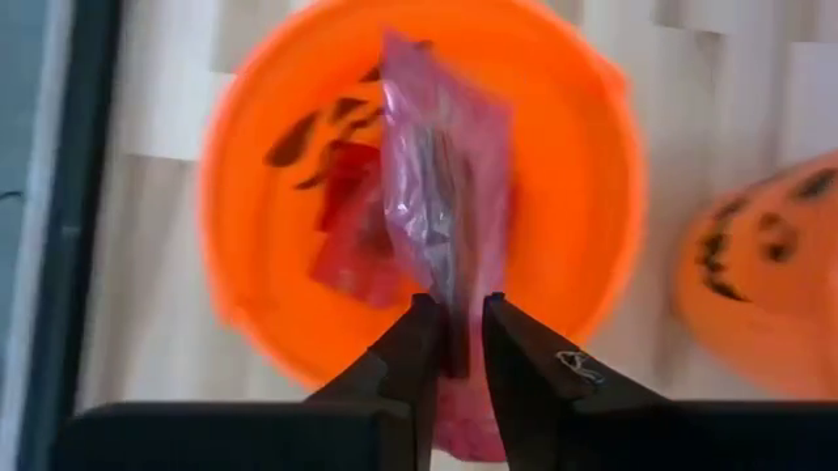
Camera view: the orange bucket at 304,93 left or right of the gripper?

left

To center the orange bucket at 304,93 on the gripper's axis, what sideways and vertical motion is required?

2.3 in to the left, 2.1 in up

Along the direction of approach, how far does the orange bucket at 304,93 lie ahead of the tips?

3.2 in

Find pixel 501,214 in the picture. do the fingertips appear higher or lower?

lower

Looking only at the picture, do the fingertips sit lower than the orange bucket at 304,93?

yes

